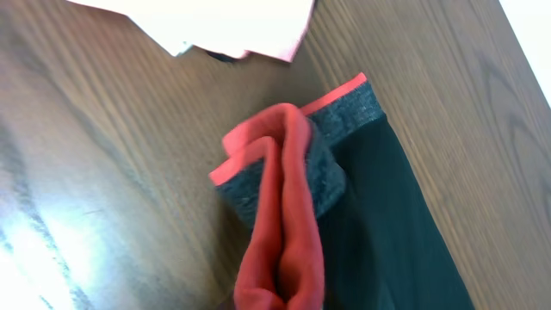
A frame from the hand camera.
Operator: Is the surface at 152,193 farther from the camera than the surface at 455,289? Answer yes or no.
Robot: no
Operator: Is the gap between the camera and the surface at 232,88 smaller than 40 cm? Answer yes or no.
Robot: yes
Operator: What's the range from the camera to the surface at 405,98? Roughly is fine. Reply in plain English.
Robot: It's about 31 cm away.
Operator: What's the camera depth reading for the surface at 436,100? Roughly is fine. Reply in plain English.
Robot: The depth is 33 cm.
